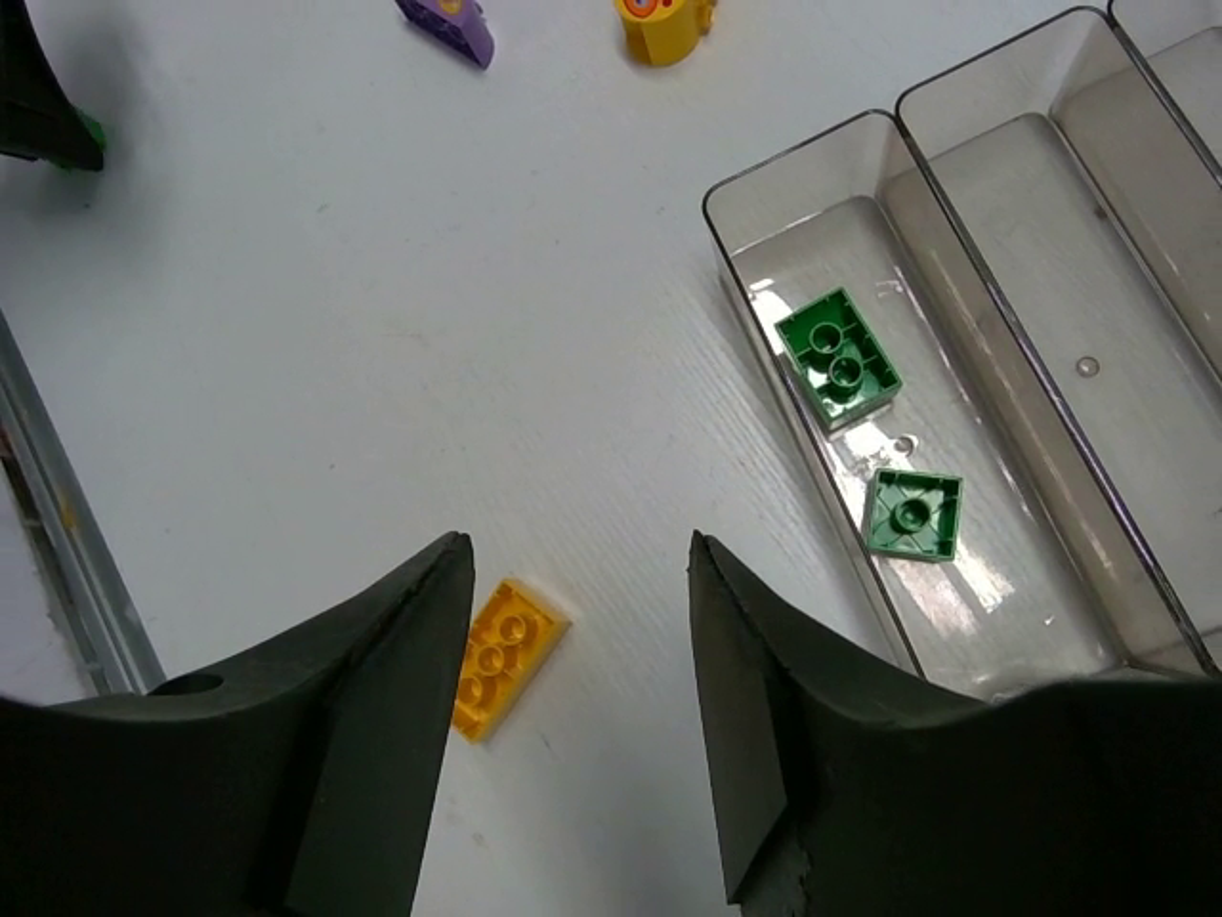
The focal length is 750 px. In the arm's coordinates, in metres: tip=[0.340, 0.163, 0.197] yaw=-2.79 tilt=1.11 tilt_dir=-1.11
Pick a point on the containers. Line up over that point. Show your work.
Containers: pixel (1001, 56)
Spot straight below the gripper: (690, 595)
Error right in the picture ≈ 0.126 m
Error up in the picture ≈ 0.193 m
Picture right, in the arm's axes = (cos(yaw), sin(yaw)) = (cos(-2.79), sin(-2.79)) = (-0.939, -0.344)
Picture up, in the arm's axes = (-sin(yaw), cos(yaw)) = (0.344, -0.939)
Move = error right × picture right + error up × picture up = 0.126 × (-0.939, -0.344) + 0.193 × (0.344, -0.939) = (-0.052, -0.225) m
Goal = tip + move = (0.340, 0.163) + (-0.052, -0.225) = (0.288, -0.062) m
Distance to move = √((-0.052)² + (-0.225)²) = 0.231 m
Lined up to begin with (within 0.02 m)? 0.231 ≥ 0.02, so no
